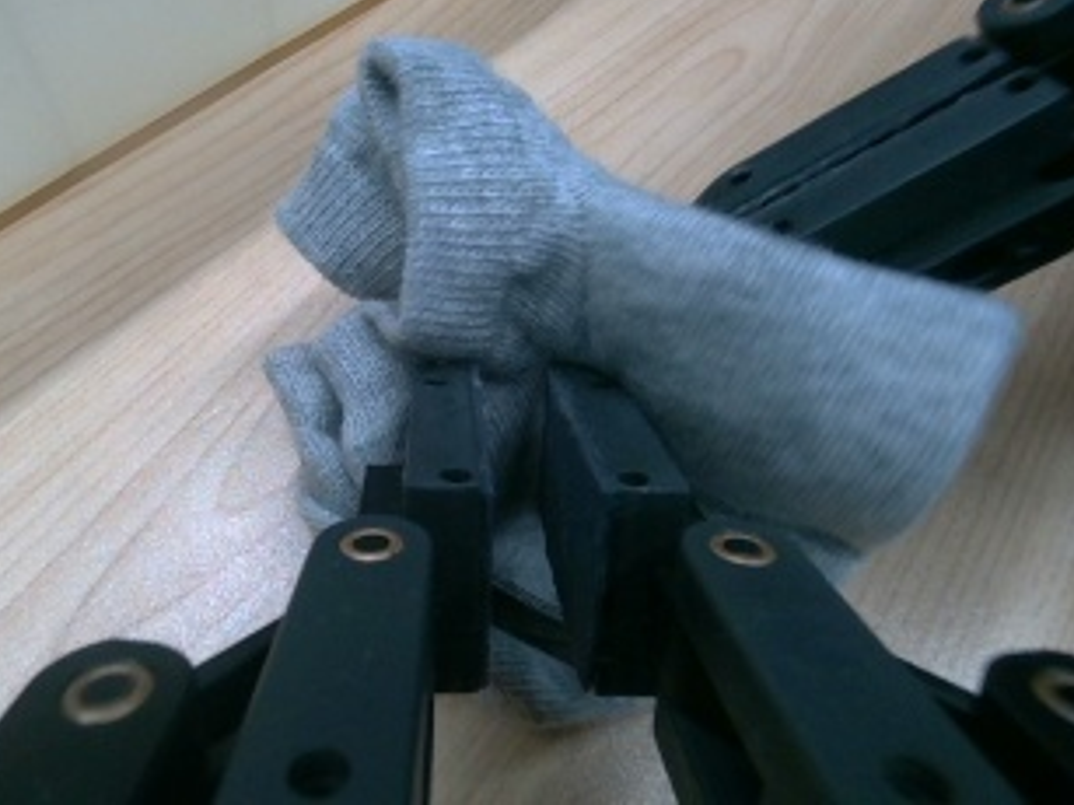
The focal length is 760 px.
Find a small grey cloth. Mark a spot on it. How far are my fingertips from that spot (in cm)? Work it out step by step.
Where the fingertips would meet: pixel (502, 436), depth ~ 11.4 cm
Small grey cloth: pixel (809, 365), depth ~ 7.1 cm
Ahead = object depth - fingertip depth = 7.1 - 11.4 = -4.3 cm
Right of the fingertips ~ 2.5 cm
Down from the fingertips ~ -0.9 cm
Total distance = sqrt(ahead**2 + right**2 + down**2) = sqrt((-4.3)**2 + 2.5**2 + (-0.9)**2) = 5.1 cm
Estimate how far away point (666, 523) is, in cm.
6.9
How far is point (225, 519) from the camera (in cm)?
12.0
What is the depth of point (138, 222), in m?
0.159
